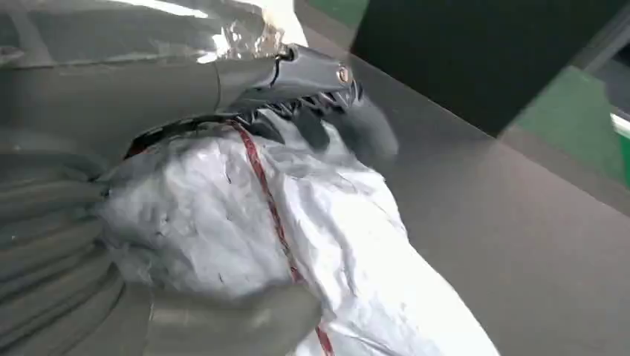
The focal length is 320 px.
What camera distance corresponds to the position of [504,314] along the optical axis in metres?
0.15

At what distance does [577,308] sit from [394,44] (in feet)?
0.71

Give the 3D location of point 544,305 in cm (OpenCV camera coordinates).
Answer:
(11.3, 6.4, 15.9)

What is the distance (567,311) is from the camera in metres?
0.16

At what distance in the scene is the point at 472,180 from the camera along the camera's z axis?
212mm

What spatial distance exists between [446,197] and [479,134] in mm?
93

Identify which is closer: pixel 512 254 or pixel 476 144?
pixel 512 254

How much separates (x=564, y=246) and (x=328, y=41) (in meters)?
0.24

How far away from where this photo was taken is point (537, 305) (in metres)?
0.16

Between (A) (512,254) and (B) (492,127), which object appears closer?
(A) (512,254)

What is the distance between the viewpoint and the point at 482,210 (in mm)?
195

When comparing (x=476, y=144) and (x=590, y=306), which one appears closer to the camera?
(x=590, y=306)

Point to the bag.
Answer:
(334, 223)

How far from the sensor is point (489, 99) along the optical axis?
0.25m

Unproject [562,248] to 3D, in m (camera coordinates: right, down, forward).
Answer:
(0.149, 0.042, 0.192)

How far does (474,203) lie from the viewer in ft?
0.64

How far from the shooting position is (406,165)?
202mm

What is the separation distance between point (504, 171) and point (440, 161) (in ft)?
0.18
